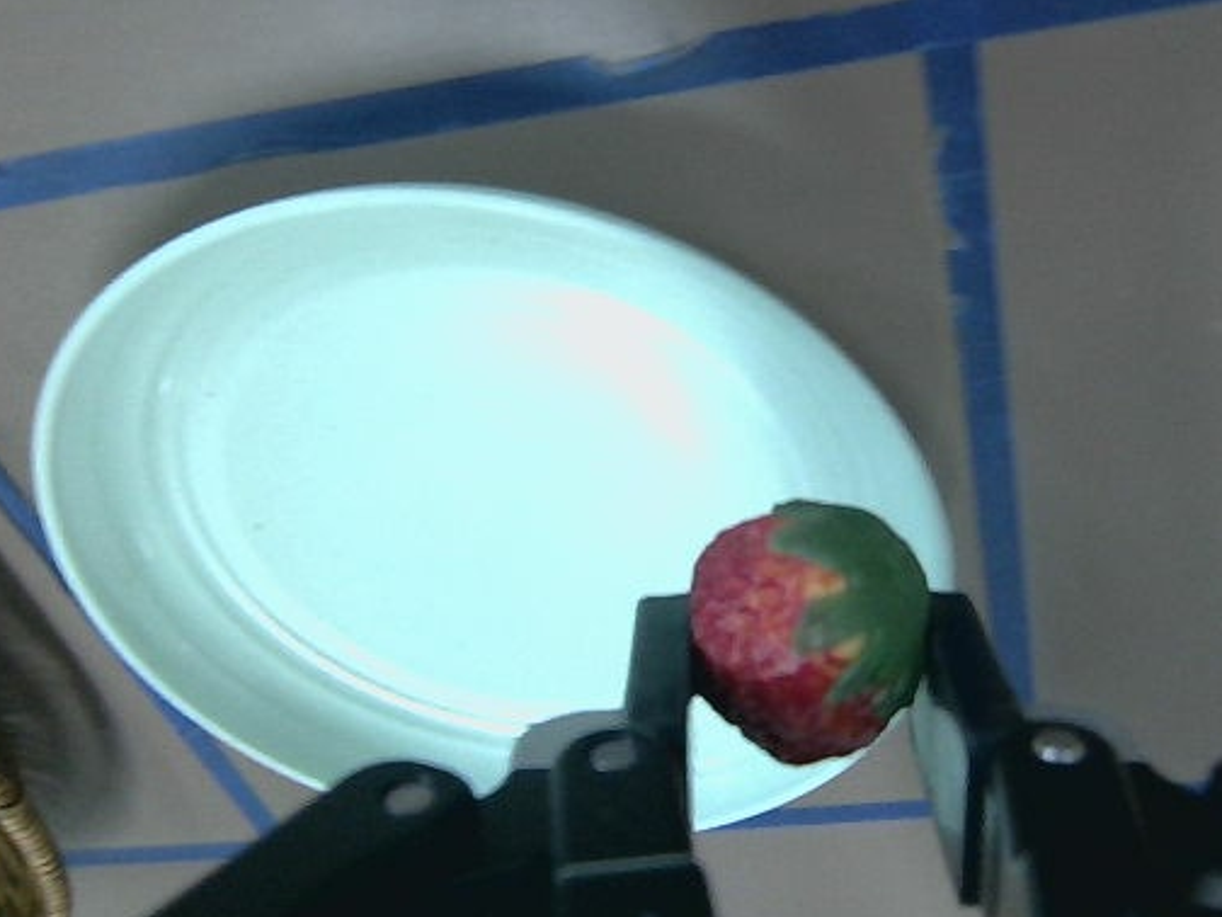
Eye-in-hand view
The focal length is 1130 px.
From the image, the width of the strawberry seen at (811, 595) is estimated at 2.7 centimetres.
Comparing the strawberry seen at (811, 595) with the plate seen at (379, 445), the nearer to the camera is the strawberry.
